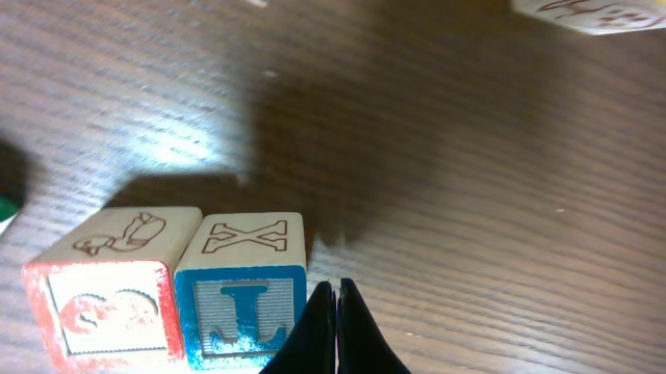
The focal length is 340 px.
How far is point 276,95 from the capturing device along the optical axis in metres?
0.094

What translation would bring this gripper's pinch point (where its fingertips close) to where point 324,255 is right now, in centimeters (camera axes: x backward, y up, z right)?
(-1.7, 1.2, -0.2)

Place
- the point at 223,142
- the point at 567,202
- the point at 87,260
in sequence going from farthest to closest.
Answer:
1. the point at 567,202
2. the point at 223,142
3. the point at 87,260

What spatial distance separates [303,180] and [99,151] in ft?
0.188

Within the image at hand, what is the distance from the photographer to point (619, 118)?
0.109m

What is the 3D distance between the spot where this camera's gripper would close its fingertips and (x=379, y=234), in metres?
0.030

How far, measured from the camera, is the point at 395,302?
121mm

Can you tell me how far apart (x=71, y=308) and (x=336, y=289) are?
74 mm

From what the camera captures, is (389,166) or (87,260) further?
(389,166)

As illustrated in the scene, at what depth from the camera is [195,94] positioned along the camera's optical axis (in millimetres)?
91

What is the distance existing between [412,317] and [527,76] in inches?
3.53

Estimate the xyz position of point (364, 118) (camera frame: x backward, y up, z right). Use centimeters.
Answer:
(-9.9, 1.9, 1.0)

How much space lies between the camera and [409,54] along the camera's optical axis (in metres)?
0.094

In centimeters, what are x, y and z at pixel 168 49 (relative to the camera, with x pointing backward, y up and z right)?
(-8.7, 3.5, -4.2)

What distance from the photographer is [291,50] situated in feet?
0.296

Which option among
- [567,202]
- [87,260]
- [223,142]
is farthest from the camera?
[567,202]

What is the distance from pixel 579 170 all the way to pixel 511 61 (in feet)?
0.152

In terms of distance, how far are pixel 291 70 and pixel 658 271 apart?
0.159m

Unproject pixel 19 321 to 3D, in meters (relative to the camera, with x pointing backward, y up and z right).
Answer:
(-0.106, -0.043, -0.098)

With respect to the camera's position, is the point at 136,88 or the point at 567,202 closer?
the point at 136,88

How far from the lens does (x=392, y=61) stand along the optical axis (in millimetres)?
95

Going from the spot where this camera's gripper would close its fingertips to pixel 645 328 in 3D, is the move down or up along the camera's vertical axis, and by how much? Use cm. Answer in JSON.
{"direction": "down", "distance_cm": 2.5}

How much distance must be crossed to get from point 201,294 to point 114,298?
0.019 metres

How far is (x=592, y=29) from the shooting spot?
9.8 centimetres

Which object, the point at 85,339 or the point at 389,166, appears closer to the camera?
the point at 85,339

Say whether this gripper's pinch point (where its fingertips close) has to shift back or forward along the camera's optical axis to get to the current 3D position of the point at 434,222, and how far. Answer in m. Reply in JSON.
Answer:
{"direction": "forward", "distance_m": 0.018}

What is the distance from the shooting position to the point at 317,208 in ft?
0.348
